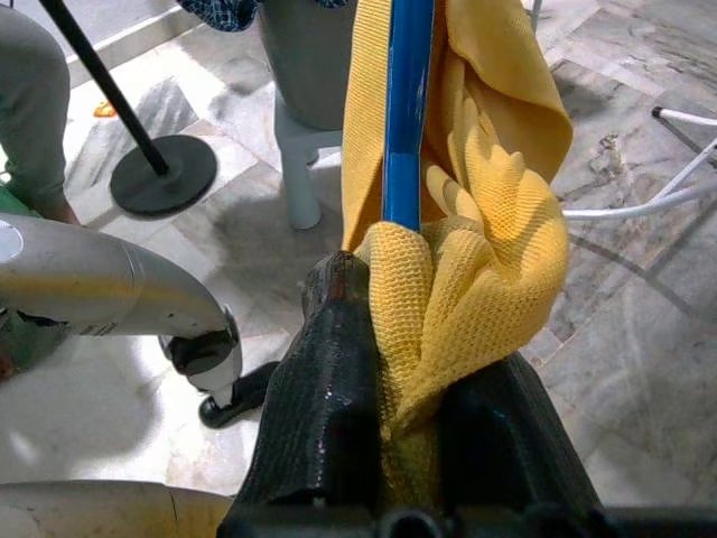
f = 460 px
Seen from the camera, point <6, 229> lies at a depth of 36 cm.
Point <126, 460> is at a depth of 86 cm.
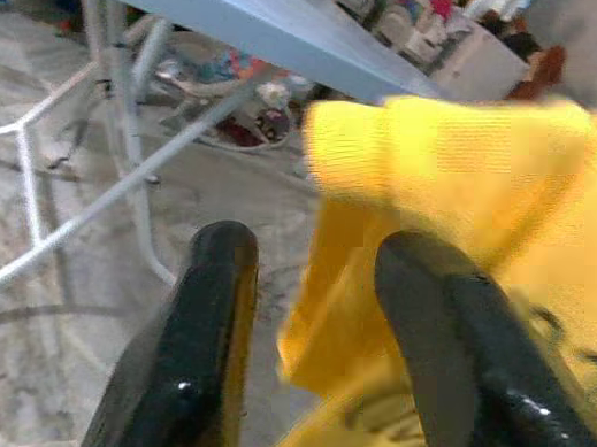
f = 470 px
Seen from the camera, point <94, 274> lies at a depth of 100 cm.
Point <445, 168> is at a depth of 10 cm.
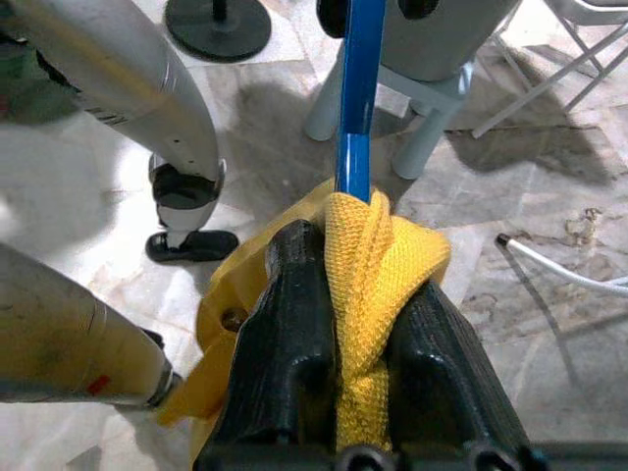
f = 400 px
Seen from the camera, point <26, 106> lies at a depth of 92 cm.
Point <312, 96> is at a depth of 108 cm.
